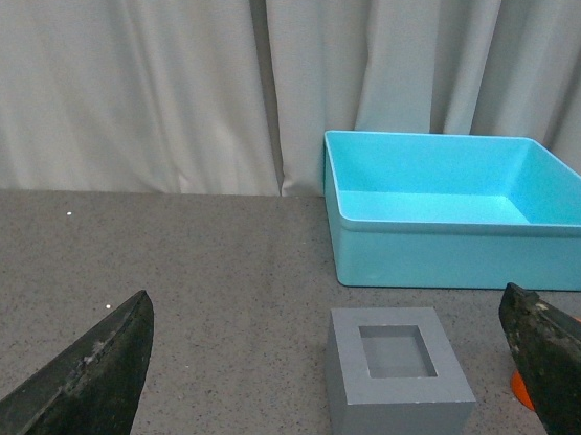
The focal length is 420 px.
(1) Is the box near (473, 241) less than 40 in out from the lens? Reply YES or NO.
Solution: YES
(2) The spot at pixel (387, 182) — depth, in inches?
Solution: It's 26.1 in away.
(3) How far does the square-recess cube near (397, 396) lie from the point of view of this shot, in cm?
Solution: Roughly 28.2 cm from the viewpoint.
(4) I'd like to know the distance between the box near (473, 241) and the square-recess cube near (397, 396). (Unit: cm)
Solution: 22.2 cm or so.
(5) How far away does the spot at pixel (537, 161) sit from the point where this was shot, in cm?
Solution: 61.2 cm, roughly.
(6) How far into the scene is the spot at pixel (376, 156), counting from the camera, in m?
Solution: That's 0.640 m.
